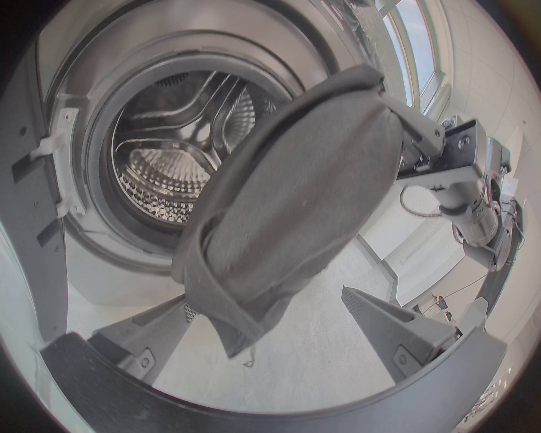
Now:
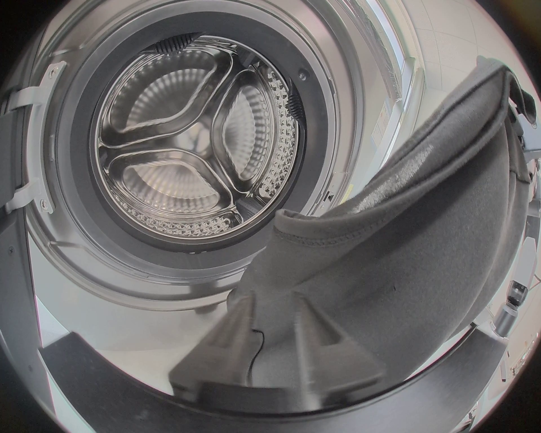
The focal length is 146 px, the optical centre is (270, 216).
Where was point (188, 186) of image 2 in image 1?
[187, 171]
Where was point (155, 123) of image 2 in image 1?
[162, 114]
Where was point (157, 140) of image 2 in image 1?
[163, 130]
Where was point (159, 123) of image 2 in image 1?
[166, 115]
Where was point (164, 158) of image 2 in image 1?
[168, 146]
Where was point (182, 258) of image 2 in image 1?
[176, 239]
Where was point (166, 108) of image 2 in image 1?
[172, 101]
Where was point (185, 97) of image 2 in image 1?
[191, 93]
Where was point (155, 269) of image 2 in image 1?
[157, 247]
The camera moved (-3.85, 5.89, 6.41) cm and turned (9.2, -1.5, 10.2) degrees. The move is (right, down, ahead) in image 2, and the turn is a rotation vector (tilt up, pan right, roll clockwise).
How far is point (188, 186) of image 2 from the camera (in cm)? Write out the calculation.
In image 1: (187, 171)
Lens distortion: too large to triangulate
Depth by eye ≈ 39.1 cm
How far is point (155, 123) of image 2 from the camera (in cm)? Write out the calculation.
In image 1: (162, 114)
Lens distortion: too large to triangulate
Depth by eye ≈ 25.2 cm
